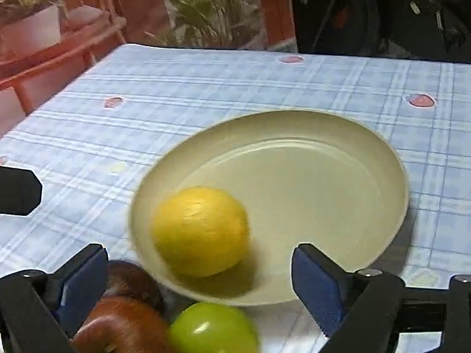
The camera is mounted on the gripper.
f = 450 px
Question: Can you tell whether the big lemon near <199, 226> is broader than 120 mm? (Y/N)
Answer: N

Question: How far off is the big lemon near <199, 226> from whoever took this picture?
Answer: The depth of the big lemon near <199, 226> is 25.4 cm.

